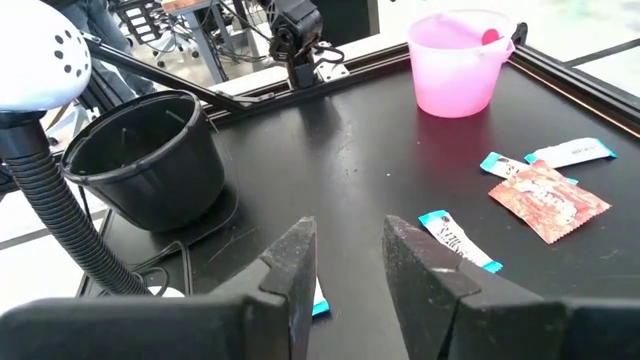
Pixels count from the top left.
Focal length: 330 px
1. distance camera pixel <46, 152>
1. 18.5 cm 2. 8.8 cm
1
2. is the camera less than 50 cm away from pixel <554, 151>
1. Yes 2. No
1
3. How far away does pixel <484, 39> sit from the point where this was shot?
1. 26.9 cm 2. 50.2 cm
2
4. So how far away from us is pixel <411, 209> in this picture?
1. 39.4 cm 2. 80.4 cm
1
